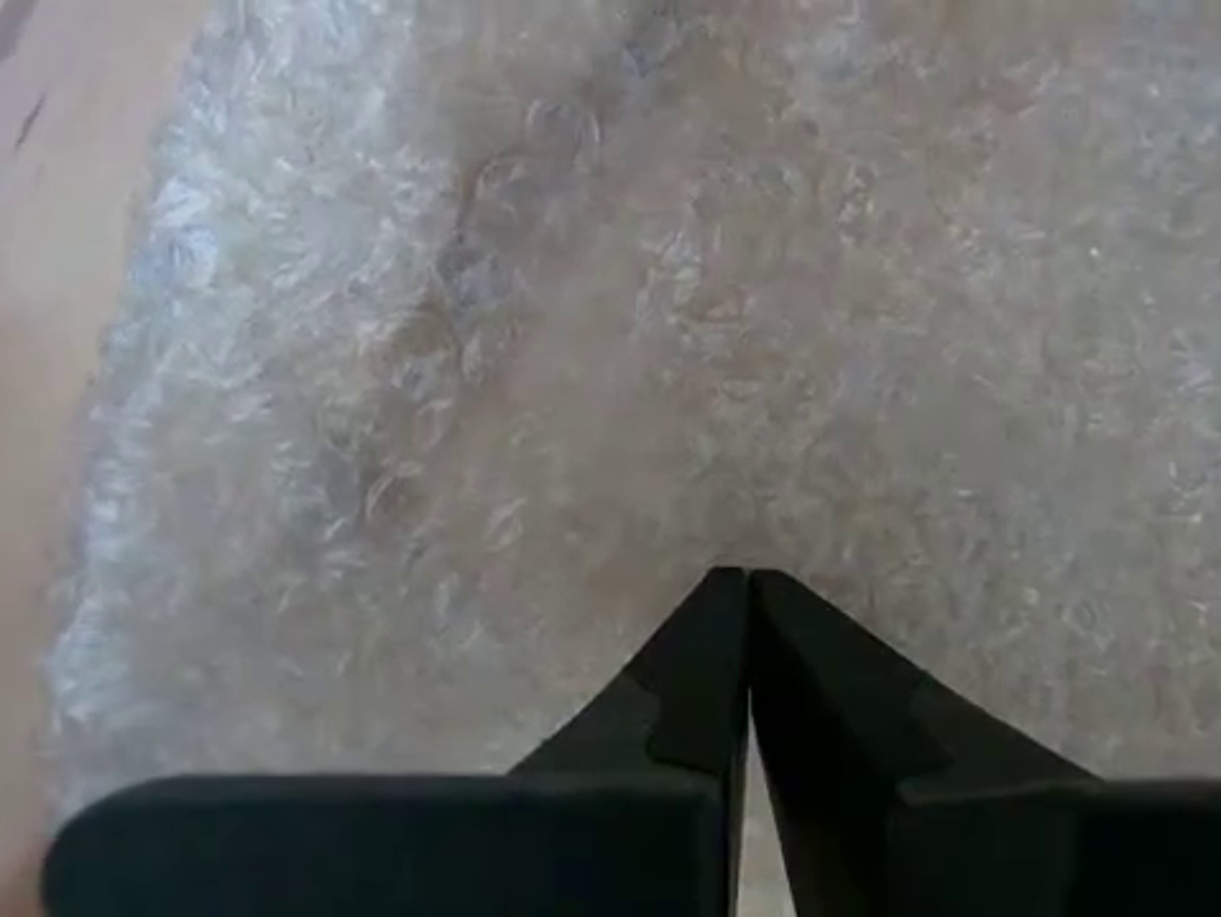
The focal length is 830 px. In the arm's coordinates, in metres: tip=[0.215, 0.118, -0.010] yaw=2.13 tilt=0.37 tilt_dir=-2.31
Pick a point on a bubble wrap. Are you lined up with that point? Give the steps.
Bubble wrap: pixel (941, 305)
Where the gripper would land: (760, 610)
Error right in the picture ≈ 0.024 m
Error up in the picture ≈ 0.040 m
Picture right, in the arm's axes = (cos(yaw), sin(yaw)) = (cos(2.13), sin(2.13)) = (-0.531, 0.848)
Picture up, in the arm's axes = (-sin(yaw), cos(yaw)) = (-0.848, -0.531)
Move = error right · picture right + error up · picture up = 0.024 · (-0.531, 0.848) + 0.040 · (-0.848, -0.531) = (-0.047, -0.001) m
Goal = tip + move = (0.215, 0.118) + (-0.047, -0.001) = (0.168, 0.117) m
Distance to move = √((-0.047)² + (-0.001)²) = 0.047 m
Lined up (within 0.02 m)? 0.047 ≥ 0.02, so no
